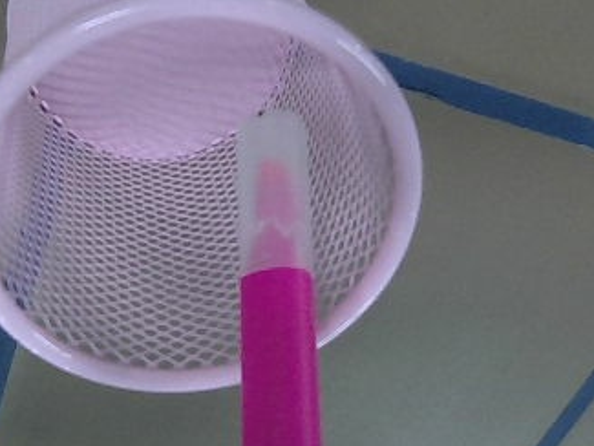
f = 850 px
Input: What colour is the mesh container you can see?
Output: The mesh container is pale pink.
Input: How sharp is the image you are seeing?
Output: Slightly soft and grainy
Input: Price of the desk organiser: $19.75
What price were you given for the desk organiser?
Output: The desk organiser's price is $19.75.
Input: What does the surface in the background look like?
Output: Greyish surface with blue lines
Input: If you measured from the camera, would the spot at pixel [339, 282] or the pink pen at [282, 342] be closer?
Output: It's the pink pen at [282, 342].
